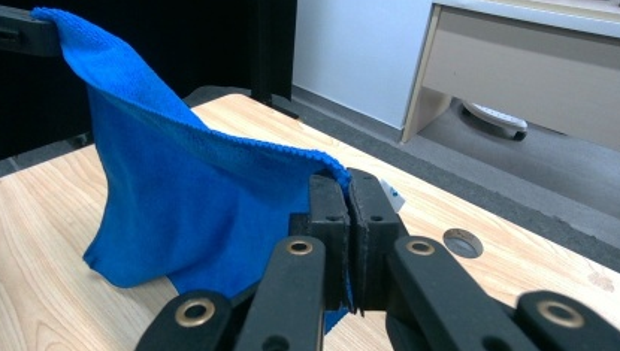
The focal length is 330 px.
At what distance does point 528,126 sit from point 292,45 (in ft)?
4.744

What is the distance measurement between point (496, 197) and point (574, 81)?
1.685ft

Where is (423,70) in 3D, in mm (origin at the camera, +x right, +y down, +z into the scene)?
(517, -476, 1469)

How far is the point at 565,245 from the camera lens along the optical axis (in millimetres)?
1189

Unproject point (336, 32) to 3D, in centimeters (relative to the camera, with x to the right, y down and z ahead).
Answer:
(13.8, -73.4, 165.4)

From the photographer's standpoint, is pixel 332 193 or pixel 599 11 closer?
pixel 332 193

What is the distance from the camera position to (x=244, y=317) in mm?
63

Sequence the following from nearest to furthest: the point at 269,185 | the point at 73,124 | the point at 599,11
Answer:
1. the point at 269,185
2. the point at 599,11
3. the point at 73,124

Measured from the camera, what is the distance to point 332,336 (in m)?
0.313

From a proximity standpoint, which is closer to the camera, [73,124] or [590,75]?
[590,75]

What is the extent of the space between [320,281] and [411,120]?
1.675 metres

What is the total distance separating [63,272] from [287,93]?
1.724 metres

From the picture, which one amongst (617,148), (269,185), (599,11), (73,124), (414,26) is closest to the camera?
(269,185)

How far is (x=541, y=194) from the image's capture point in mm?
1410

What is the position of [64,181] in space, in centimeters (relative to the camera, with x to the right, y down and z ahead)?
(-35.5, 0.9, 46.7)

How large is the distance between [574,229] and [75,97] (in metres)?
2.000

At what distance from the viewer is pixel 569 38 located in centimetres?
108.5

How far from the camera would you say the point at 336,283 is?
80mm

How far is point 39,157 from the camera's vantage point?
53.92 inches

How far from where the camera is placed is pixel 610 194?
1.435m

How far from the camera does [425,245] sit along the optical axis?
0.234 feet

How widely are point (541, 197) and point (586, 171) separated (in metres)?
0.400

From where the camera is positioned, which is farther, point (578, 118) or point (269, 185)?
point (578, 118)
